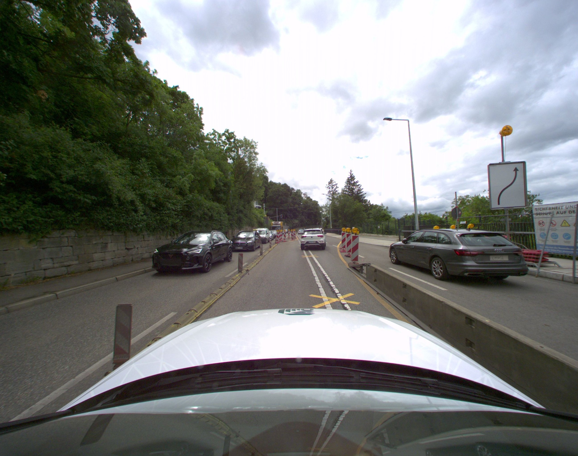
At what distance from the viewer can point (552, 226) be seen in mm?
7782

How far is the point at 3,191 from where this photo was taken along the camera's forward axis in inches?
226

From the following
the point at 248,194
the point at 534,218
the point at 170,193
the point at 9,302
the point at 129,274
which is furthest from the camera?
the point at 248,194

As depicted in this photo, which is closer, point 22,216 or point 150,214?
point 22,216

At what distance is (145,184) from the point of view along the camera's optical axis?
983 centimetres

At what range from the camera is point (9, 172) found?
615 cm

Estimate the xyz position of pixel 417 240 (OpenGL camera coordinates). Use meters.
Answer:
(4.27, -0.48, -7.44)

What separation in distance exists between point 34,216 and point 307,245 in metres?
12.1

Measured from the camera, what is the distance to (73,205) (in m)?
6.80

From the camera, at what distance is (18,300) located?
437 cm

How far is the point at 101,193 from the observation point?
7.59 m

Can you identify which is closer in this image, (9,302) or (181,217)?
(9,302)

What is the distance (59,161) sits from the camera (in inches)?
252

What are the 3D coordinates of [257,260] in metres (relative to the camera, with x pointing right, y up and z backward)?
(-1.74, -1.62, -10.58)

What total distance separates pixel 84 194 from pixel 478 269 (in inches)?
450

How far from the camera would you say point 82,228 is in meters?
7.25

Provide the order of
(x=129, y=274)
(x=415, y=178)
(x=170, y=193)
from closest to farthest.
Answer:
(x=129, y=274), (x=170, y=193), (x=415, y=178)

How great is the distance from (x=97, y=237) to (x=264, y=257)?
23.1 ft

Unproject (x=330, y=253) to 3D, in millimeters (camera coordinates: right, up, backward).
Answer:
(2281, -1608, -13037)

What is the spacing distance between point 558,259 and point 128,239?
53.1ft

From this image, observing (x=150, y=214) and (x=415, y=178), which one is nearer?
(x=150, y=214)

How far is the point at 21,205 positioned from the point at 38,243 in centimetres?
105

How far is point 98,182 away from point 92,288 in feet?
11.6
